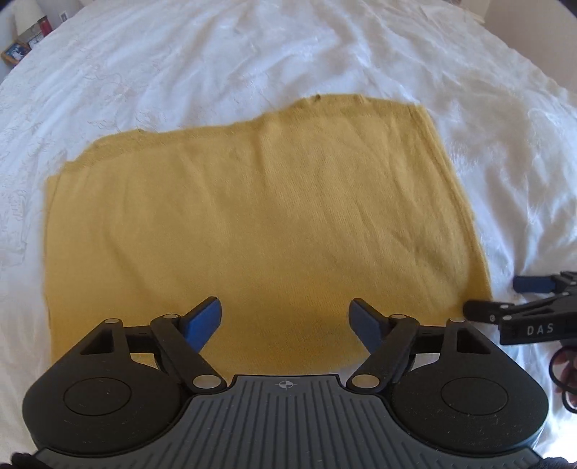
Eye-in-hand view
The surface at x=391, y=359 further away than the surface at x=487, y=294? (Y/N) N
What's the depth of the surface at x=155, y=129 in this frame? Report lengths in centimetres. 25
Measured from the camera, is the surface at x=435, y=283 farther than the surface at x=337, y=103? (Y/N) N
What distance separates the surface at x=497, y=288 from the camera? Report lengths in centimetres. 19
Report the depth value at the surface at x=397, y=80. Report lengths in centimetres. 30
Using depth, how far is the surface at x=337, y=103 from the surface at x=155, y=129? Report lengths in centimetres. 20
